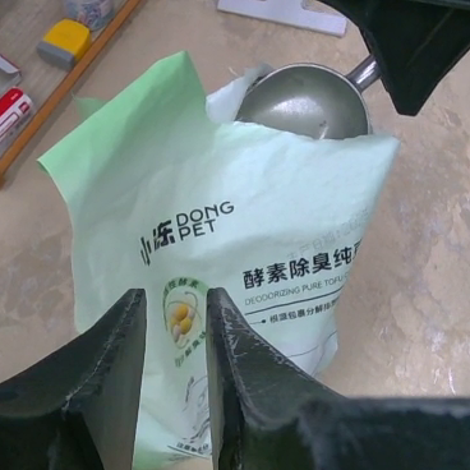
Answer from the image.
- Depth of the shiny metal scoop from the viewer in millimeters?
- approximately 301 millimetres
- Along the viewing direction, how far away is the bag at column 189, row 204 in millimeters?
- approximately 244 millimetres
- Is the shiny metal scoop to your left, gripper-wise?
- no
